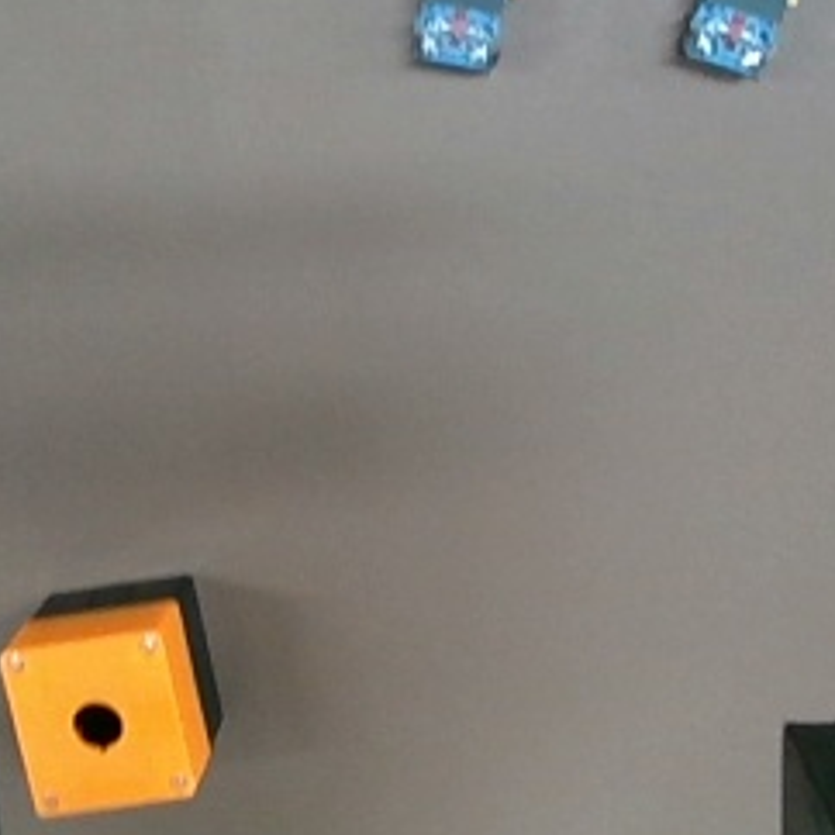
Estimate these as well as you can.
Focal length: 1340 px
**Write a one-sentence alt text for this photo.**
An orange and black box sits on a plain grey surface, with two small blue items at the top edge.

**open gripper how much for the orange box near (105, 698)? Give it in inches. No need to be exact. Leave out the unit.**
3

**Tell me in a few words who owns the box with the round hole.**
Can't tell from the photo.

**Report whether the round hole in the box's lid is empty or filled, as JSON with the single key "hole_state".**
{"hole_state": "empty"}

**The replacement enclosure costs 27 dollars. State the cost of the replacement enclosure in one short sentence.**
The replacement enclosure costs 27 dollars.

